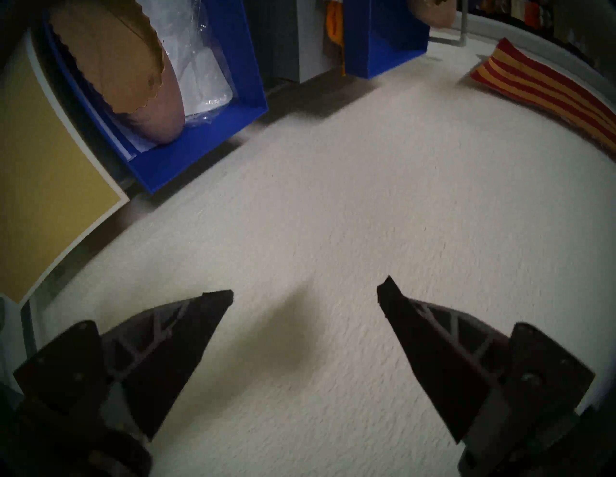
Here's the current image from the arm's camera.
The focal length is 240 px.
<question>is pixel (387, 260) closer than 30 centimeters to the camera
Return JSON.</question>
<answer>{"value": true}</answer>
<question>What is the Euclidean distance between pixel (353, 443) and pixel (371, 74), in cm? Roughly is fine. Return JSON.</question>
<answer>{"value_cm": 35}</answer>
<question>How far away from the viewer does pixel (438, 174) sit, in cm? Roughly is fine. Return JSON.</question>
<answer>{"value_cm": 24}</answer>
